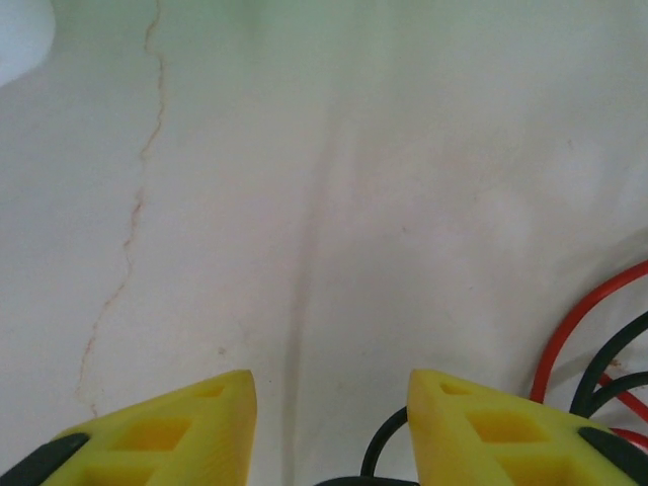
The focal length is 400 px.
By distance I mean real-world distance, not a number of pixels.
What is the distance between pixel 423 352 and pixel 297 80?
88 mm

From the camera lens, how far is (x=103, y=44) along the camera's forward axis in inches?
4.94

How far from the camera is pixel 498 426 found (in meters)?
0.07

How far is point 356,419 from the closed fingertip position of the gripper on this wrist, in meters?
0.03

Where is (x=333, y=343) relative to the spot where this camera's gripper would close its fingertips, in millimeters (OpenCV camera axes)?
(1, -6, 20)

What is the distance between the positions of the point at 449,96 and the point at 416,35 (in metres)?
0.02

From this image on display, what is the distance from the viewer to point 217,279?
0.386 ft

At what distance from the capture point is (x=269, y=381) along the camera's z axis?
4.50 inches

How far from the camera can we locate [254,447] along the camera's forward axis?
0.11m

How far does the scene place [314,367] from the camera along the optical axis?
4.47 inches

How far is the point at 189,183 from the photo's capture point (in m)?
0.12

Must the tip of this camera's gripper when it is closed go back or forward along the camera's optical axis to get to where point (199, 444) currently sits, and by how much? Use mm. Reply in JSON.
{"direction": "back", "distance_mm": 32}

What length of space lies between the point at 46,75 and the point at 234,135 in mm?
66

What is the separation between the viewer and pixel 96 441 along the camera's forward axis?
2.46 inches

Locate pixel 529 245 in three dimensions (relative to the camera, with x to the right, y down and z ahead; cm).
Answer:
(5.7, 0.1, 11.1)

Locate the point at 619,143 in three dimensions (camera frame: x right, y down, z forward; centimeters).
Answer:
(8.2, -2.8, 11.0)

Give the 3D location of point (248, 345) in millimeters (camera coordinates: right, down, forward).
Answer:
(-22, 30, 115)

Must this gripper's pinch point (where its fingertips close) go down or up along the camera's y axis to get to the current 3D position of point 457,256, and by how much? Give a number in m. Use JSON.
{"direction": "up", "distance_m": 0.031}

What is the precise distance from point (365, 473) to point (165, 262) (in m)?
0.08

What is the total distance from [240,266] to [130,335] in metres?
0.04

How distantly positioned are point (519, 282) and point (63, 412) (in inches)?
5.49

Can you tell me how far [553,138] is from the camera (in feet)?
0.37
